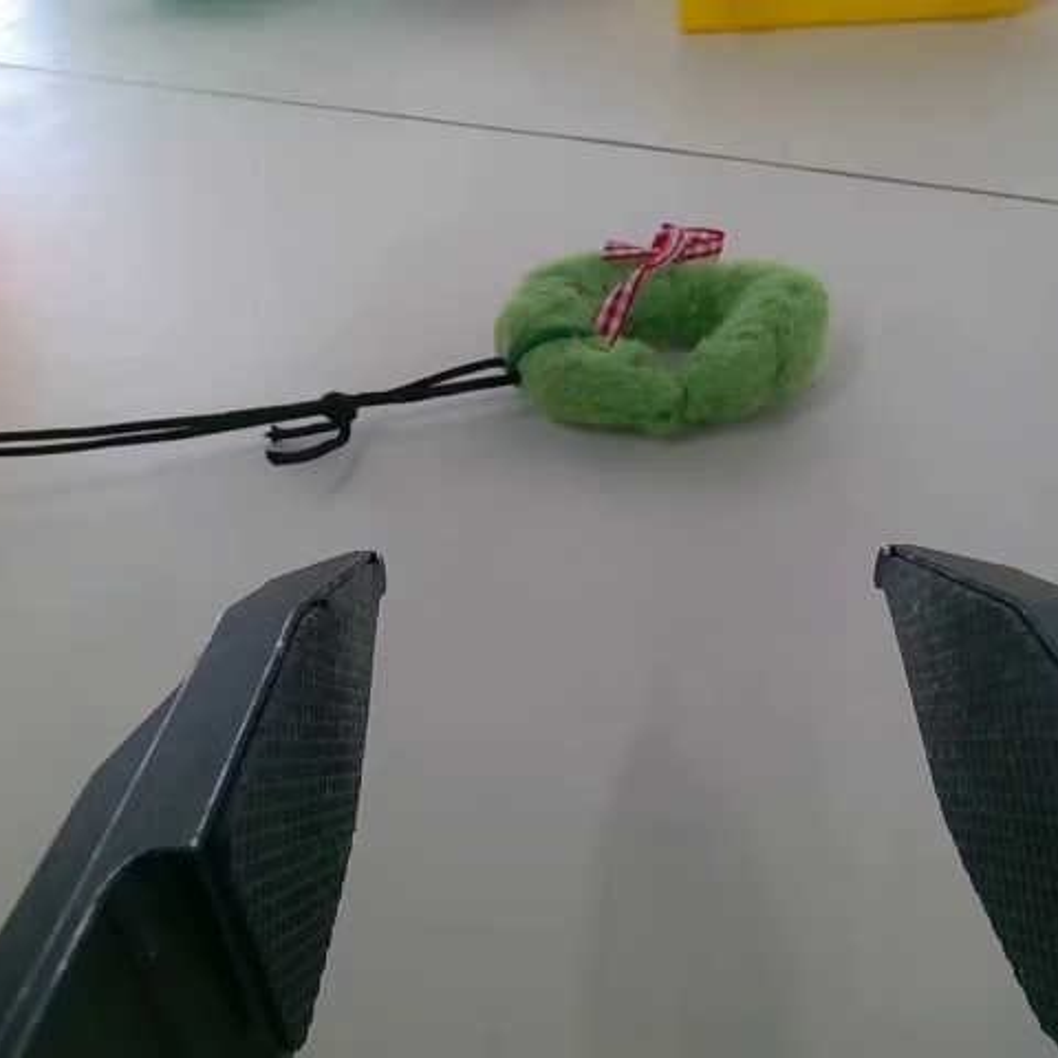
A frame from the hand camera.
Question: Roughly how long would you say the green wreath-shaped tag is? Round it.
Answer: ~8 centimeters

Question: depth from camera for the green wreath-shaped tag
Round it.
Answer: ~20 centimeters

